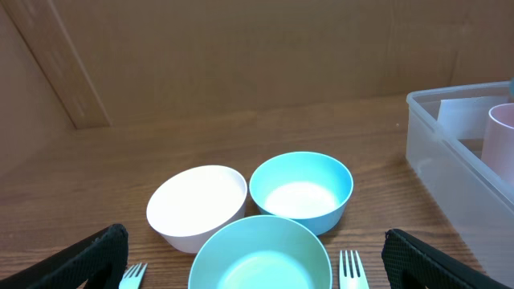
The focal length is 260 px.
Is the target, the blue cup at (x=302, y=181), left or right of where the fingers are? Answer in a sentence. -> In this image, the blue cup at (x=302, y=181) sits on the gripper's right.
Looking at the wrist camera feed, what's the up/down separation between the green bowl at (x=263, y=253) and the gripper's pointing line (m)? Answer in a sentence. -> To bring the jaws onto the green bowl vertically in the wrist view, the gripper should travel 0.150 m down.
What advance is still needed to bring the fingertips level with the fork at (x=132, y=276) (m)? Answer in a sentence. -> The fork at (x=132, y=276) lies ahead of the gripper tips, along the gripper axis, by 0.111 m.
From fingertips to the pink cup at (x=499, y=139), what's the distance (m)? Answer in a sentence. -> Measured at the fingertips, my distance to the pink cup at (x=499, y=139) is 0.329 m.
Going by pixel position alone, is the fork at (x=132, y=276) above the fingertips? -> No.
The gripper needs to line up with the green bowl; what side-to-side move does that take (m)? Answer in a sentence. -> Compared with the fingertips, the green bowl sits off to the side by 0.006 m to the right.
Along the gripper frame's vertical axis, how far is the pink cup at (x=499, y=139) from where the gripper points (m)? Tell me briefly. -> Shift 0.046 m down.
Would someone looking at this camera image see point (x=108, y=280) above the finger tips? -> No.
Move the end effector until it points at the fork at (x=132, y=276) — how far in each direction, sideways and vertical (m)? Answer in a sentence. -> For the TCP to aim directly at the fork at (x=132, y=276), the required in-plane correction is 0.130 m to the left and 0.170 m down.
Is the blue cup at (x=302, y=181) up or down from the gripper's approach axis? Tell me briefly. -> Move the gripper down.
